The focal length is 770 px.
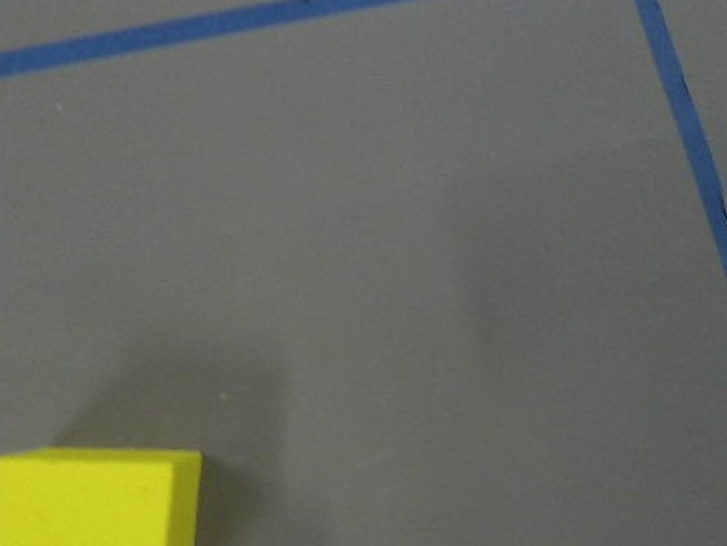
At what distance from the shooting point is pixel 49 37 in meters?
0.293

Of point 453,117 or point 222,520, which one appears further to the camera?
point 453,117

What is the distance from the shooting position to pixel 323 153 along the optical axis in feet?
0.950

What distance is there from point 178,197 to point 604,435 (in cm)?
17.7

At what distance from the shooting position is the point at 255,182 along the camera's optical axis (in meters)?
0.286

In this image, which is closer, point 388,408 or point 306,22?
point 388,408

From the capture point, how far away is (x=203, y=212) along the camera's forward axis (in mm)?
284

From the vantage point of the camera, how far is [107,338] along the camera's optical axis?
0.274 metres

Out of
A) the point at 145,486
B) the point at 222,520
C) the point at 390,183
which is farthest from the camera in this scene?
the point at 390,183

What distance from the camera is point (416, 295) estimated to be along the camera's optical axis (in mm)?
282

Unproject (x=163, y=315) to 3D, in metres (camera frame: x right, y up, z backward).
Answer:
(-0.070, -0.015, -0.276)

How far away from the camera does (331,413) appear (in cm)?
27.3

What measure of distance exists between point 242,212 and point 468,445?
0.384ft

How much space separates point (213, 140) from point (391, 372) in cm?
10.7

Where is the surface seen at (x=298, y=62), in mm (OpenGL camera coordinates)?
(-24, 80, -296)

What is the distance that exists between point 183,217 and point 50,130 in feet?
0.188

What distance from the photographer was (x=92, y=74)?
0.291 metres

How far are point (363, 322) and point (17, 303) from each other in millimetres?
120

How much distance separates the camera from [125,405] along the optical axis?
0.270 metres

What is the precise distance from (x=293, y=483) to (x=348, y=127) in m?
0.131

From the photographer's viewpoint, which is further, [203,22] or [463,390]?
[203,22]

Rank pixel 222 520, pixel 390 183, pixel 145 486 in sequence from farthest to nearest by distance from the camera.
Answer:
1. pixel 390 183
2. pixel 222 520
3. pixel 145 486

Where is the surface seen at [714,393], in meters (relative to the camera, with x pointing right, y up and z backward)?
(0.131, -0.045, -0.281)
